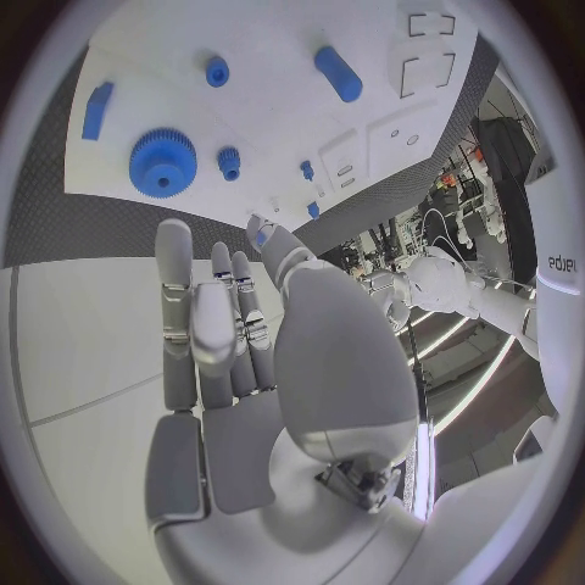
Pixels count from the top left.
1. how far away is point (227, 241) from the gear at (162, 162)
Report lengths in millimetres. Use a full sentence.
Point (227, 241) lies at a distance from the gear at (162, 162) of about 234 millimetres.
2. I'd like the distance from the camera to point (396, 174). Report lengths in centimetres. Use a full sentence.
The distance from the camera to point (396, 174) is 28.0 centimetres.
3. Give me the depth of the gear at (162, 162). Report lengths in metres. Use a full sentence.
The gear at (162, 162) lies at roughly 0.092 metres from the camera.
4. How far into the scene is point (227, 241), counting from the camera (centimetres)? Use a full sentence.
Measured from the camera, point (227, 241) is 32.4 centimetres away.
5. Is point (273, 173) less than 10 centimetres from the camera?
No.
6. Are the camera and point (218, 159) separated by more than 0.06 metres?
Yes.
